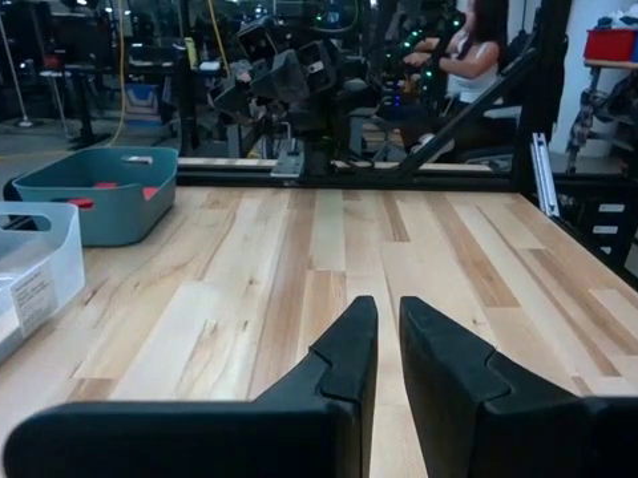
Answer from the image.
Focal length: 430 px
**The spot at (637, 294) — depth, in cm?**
It's roughly 36.7cm from the lens.

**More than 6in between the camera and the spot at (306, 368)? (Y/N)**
N

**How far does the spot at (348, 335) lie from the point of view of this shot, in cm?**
It's roughly 8.1cm from the lens.

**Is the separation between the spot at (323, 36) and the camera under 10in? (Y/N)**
N

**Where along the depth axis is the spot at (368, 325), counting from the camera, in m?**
The camera is 0.085m from the spot at (368, 325).

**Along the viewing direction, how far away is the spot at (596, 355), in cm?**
The camera is 30.2cm from the spot at (596, 355).

